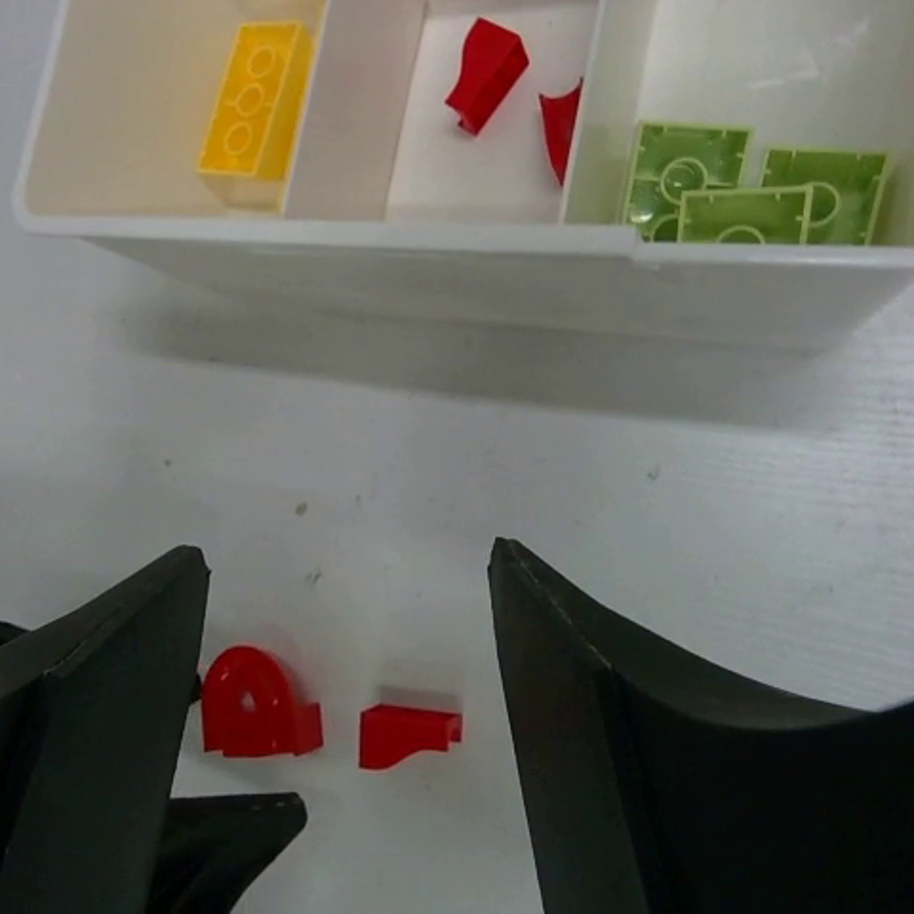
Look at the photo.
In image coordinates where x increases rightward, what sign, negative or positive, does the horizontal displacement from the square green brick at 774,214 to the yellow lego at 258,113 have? negative
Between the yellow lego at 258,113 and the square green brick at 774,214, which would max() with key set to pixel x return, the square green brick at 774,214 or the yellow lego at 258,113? the square green brick
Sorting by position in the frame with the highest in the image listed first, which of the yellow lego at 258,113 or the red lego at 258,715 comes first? the yellow lego
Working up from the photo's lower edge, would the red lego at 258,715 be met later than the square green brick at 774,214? no
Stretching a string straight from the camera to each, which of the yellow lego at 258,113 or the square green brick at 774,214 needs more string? the yellow lego
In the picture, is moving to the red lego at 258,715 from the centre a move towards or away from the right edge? away from
